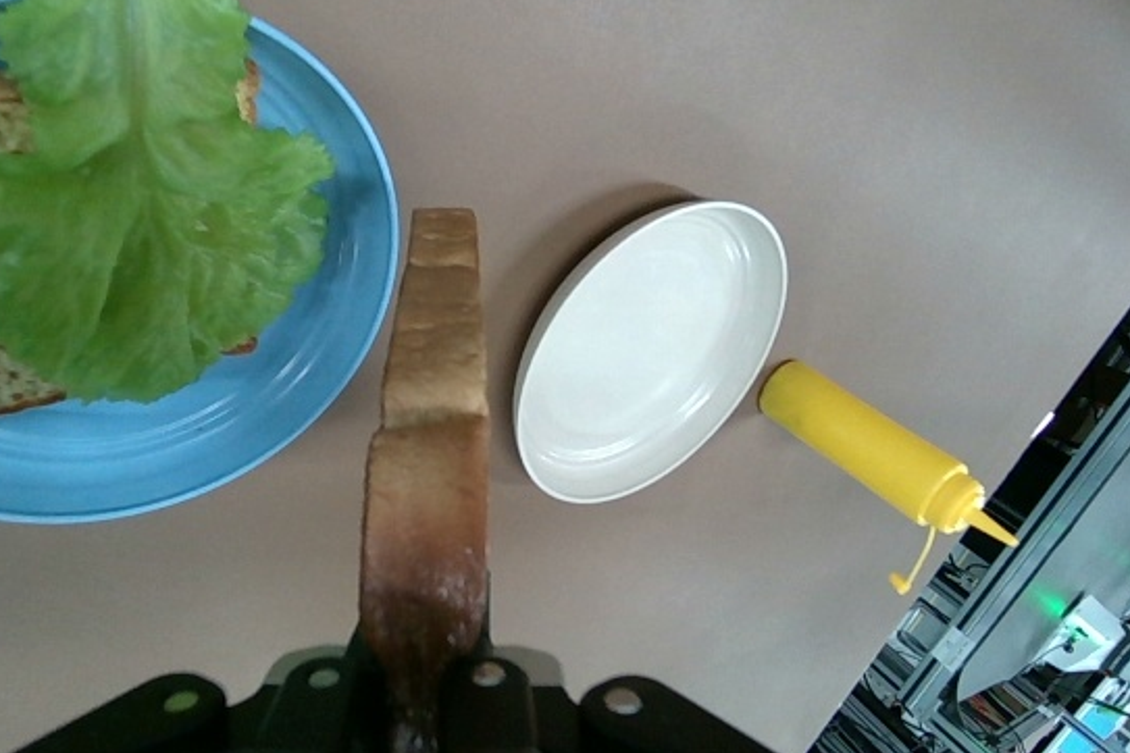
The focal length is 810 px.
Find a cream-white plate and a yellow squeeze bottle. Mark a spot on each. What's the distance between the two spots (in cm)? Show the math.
Cream-white plate: pixel (650, 342), depth: about 48.5 cm
Yellow squeeze bottle: pixel (914, 475), depth: about 52.0 cm
Difference across the image: about 20.0 cm
Depth difference = 52.0 - 48.5 = 3.5 cm
Total distance = sqrt(difference across the image^2 + depth difference^2) = sqrt(20.0^2 + 3.5^2) = 20.3 cm
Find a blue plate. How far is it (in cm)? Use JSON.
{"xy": [67, 460], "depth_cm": 31.1}
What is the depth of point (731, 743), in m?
0.10
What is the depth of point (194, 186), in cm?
24.8
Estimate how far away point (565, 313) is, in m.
0.43
